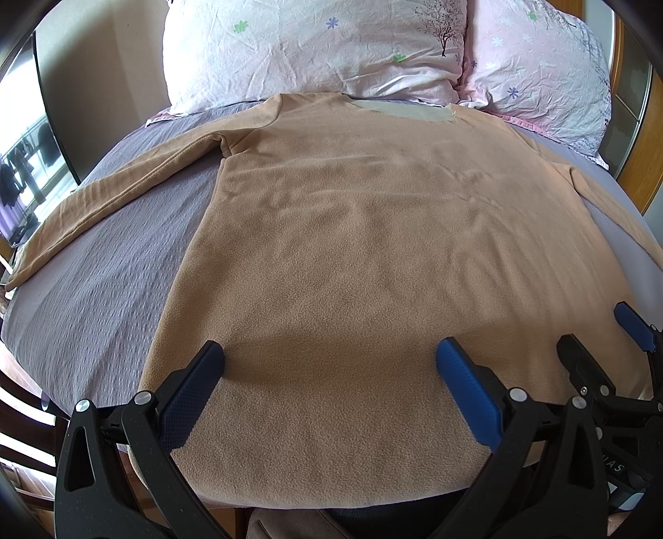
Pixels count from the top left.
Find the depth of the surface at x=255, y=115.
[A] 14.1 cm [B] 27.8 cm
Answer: [B] 27.8 cm
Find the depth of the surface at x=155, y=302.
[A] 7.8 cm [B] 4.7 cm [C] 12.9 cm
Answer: [C] 12.9 cm
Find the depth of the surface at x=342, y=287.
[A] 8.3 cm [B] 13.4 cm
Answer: [B] 13.4 cm
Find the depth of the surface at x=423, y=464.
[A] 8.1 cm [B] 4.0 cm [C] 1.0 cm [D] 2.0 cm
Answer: [A] 8.1 cm
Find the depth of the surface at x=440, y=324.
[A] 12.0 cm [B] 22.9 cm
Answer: [A] 12.0 cm
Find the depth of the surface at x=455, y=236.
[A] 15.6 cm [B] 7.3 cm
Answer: [A] 15.6 cm
